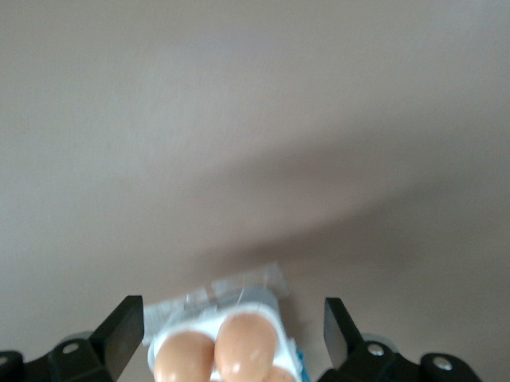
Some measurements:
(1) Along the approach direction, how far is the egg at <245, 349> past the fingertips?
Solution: approximately 1.0 in
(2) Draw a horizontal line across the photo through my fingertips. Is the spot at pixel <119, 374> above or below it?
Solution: below
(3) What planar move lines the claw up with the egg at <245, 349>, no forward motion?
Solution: right: 0.1 in; down: 1.7 in
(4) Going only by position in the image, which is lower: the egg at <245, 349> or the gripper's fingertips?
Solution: the egg at <245, 349>
